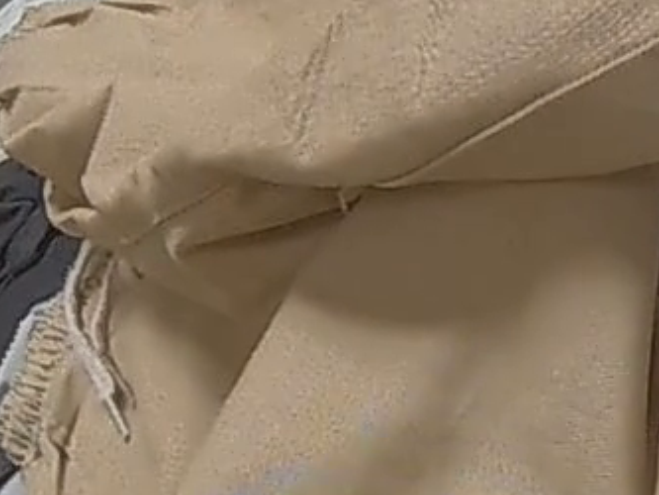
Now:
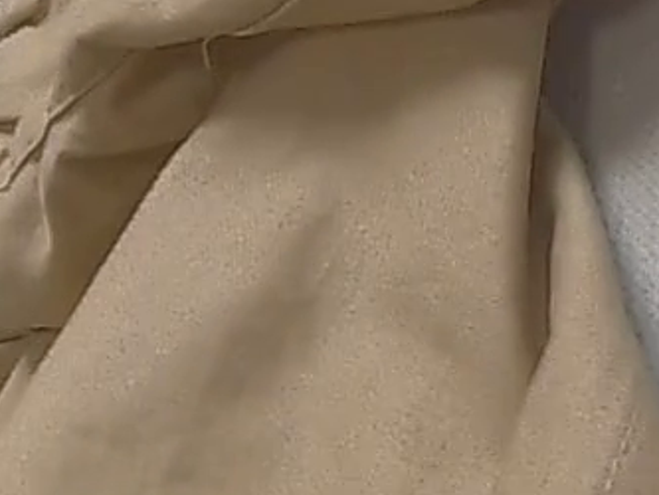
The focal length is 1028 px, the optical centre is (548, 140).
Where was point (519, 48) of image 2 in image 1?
[639, 226]
